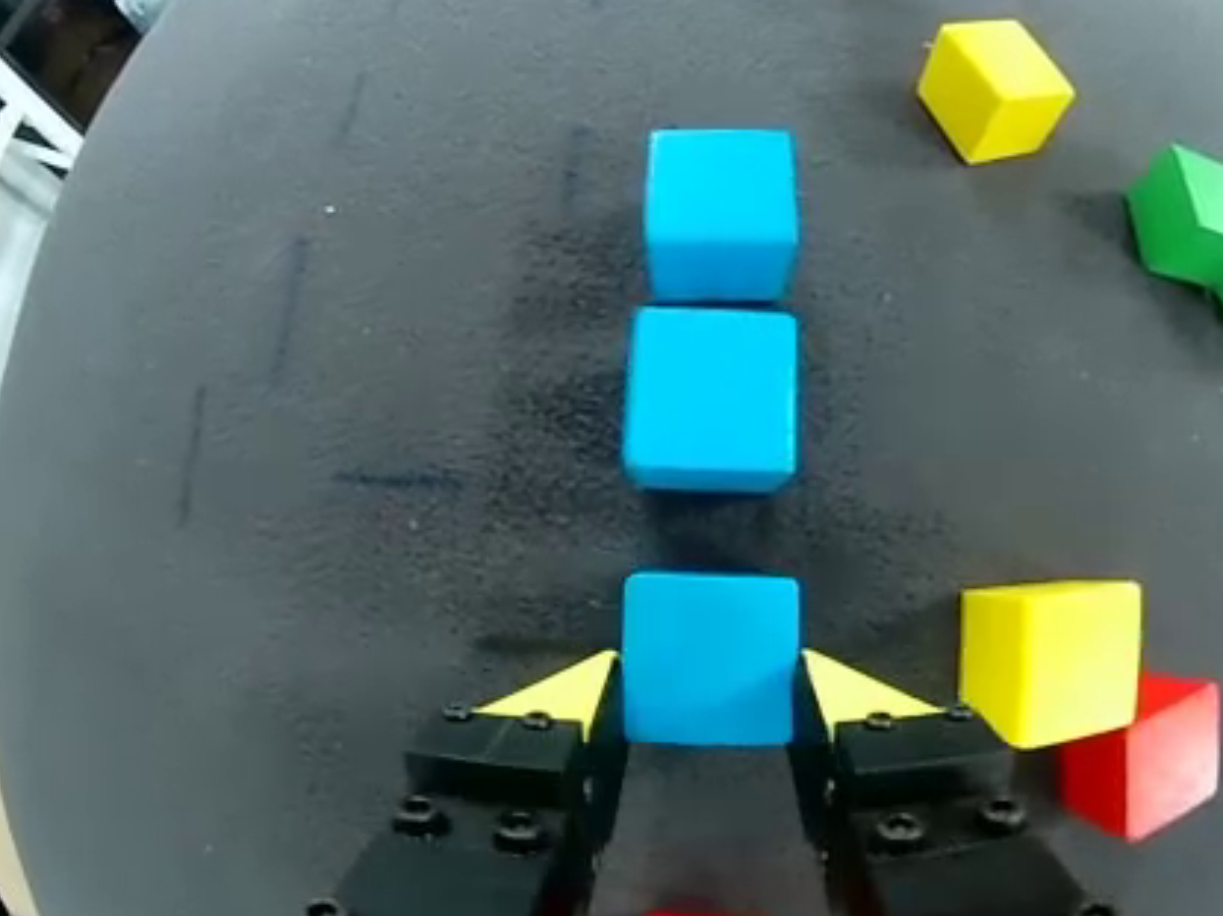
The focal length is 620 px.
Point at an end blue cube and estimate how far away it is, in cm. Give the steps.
Pixel: (708, 649)
Edge pixels: (623, 659), (797, 659)
Span in the image = 797 - 623 = 174 px
Real span ~ 3.0 cm
Distance = focal length * real span / span in the image = 620 * 3.0 / 174 = 10.7 cm
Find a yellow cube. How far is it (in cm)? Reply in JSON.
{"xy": [1053, 655], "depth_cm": 10.0}
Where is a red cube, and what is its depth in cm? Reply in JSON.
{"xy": [1141, 755], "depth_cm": 9.4}
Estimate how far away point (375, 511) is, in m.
0.135
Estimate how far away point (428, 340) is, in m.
0.146
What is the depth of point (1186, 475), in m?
0.138
